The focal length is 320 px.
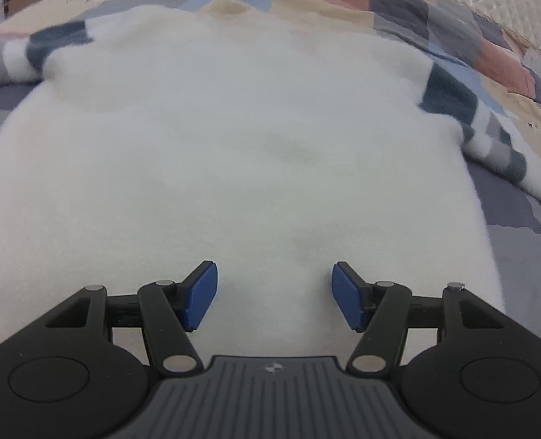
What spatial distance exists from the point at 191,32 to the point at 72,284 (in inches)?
14.62

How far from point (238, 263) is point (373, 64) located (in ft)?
1.253

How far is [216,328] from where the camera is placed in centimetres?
14.5

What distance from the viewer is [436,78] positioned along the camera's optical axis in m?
0.397

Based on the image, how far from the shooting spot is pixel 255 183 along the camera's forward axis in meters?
0.217

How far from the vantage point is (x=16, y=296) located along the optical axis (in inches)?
5.12

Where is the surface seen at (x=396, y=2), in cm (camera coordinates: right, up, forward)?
(33.4, 56.9, 66.1)

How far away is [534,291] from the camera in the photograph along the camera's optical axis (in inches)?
9.55

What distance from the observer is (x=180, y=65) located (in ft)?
1.029

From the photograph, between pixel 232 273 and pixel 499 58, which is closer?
pixel 232 273

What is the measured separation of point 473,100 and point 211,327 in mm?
469

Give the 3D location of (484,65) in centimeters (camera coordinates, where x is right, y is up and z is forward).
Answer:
(59.4, 41.5, 66.9)

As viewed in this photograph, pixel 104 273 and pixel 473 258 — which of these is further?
pixel 473 258

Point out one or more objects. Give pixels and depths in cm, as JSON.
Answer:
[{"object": "large fluffy white sweater", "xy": [224, 148], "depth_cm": 23.7}]

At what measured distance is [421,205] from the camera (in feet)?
0.742

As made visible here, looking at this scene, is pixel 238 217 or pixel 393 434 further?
pixel 238 217

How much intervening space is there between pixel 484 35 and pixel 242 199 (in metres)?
1.083

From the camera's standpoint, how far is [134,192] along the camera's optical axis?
0.194m
